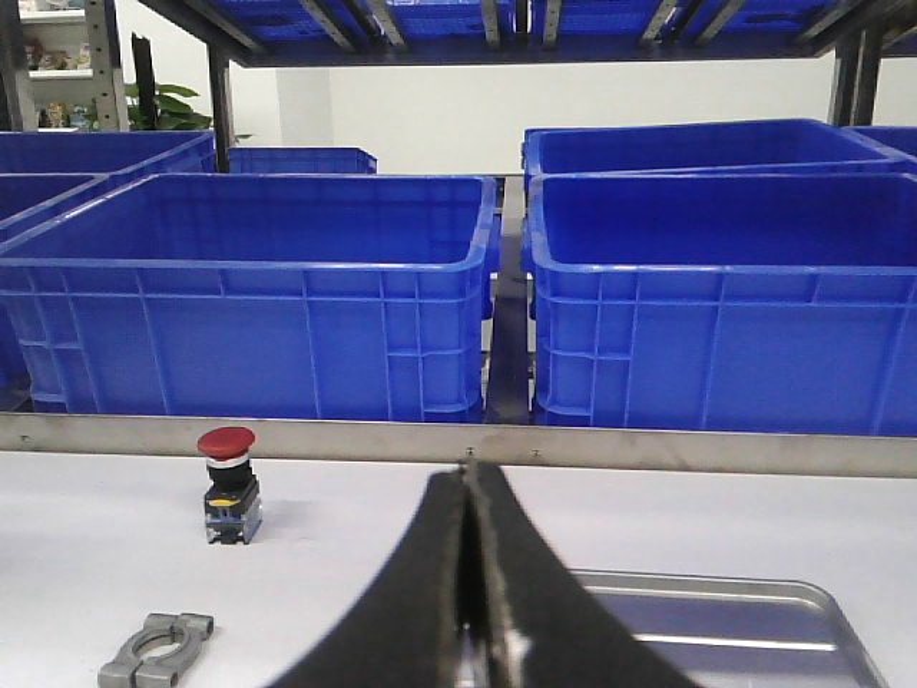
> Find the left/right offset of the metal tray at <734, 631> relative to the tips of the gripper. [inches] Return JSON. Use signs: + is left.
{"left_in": -6.1}
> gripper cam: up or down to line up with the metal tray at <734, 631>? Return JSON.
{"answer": "down"}
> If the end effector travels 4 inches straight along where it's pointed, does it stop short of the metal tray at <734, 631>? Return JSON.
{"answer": true}
